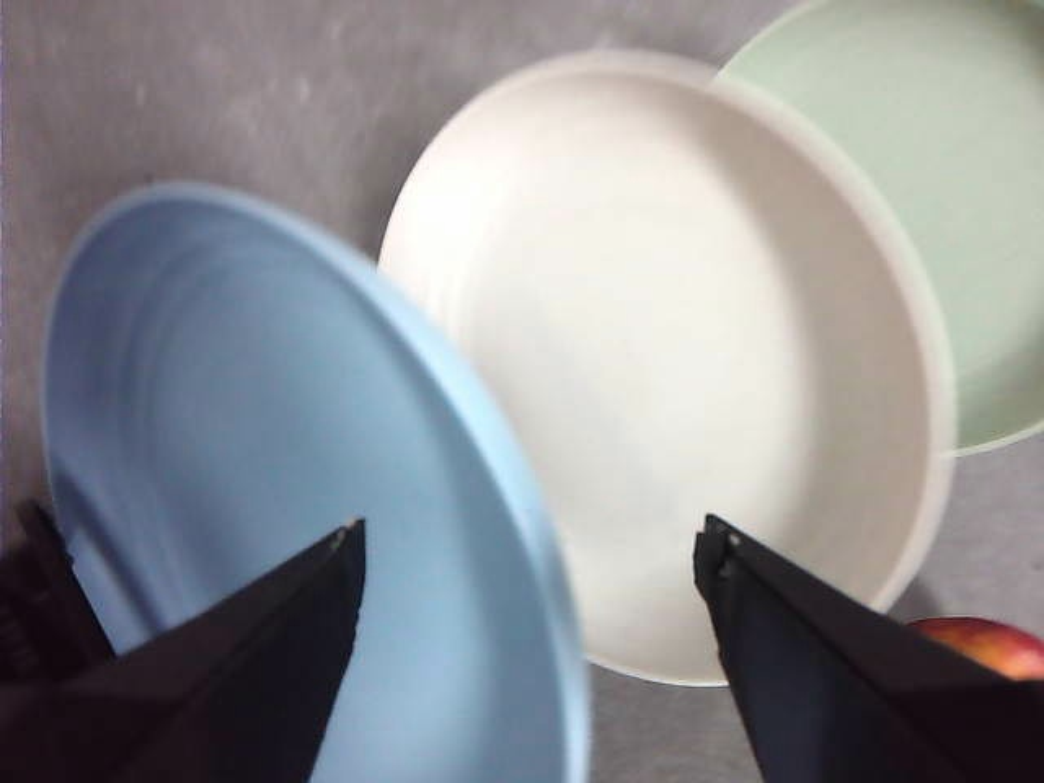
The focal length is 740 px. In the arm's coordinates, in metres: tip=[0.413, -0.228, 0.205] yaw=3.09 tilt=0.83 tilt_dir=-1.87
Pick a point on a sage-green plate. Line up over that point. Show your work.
Sage-green plate: at (925, 88)
Where the gripper would land: (488, 583)
Offset right in the image: about 0.186 m
Offset up in the image: about 0.217 m
Image right, in the arm's axes = (cos(yaw), sin(yaw)) = (cos(3.09), sin(3.09)) = (-0.999, 0.052)
Image up, in the arm's axes = (-sin(yaw), cos(yaw)) = (-0.052, -0.999)
Move = offset right * image right + offset up * image up = 0.186 * (-0.999, 0.052) + 0.217 * (-0.052, -0.999) = (-0.197, -0.207) m
New position = tip + move = (0.413, -0.228) + (-0.197, -0.207) = (0.216, -0.435) m
Distance to move = sqrt((-0.197)^2 + (-0.207)^2) = 0.286 m
Lined up before the move (within 0.02 m)? 0.286 >= 0.02, so no
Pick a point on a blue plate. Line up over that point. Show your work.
Blue plate: at (248, 395)
Where the gripper would land: (488, 583)
Offset right in the image: about -0.062 m
Offset up in the image: about 0.058 m
Image right, in the arm's axes = (cos(yaw), sin(yaw)) = (cos(3.09), sin(3.09)) = (-0.999, 0.052)
Image up, in the arm's axes = (-sin(yaw), cos(yaw)) = (-0.052, -0.999)
Move = offset right * image right + offset up * image up = -0.062 * (-0.999, 0.052) + 0.058 * (-0.052, -0.999) = (0.059, -0.061) m
New position = tip + move = (0.413, -0.228) + (0.059, -0.061) = (0.472, -0.289) m
Distance to move = sqrt(0.059^2 + (-0.061)^2) = 0.085 m
Lined up before the move (within 0.02 m)? 0.085 >= 0.02, so no
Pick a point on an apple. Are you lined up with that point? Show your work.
Apple: at (999, 645)
Where the gripper would land: (488, 583)
Offset right in the image: about 0.219 m
Offset up in the image: about 0.001 m
Image right, in the arm's axes = (cos(yaw), sin(yaw)) = (cos(3.09), sin(3.09)) = (-0.999, 0.052)
Image up, in the arm's axes = (-sin(yaw), cos(yaw)) = (-0.052, -0.999)
Move = offset right * image right + offset up * image up = 0.219 * (-0.999, 0.052) + 0.001 * (-0.052, -0.999) = (-0.219, 0.010) m
New position = tip + move = (0.413, -0.228) + (-0.219, 0.010) = (0.194, -0.218) m
Distance to move = sqrt((-0.219)^2 + 0.010^2) = 0.219 m
Lined up (within 0.02 m)? 0.219 >= 0.02, so no
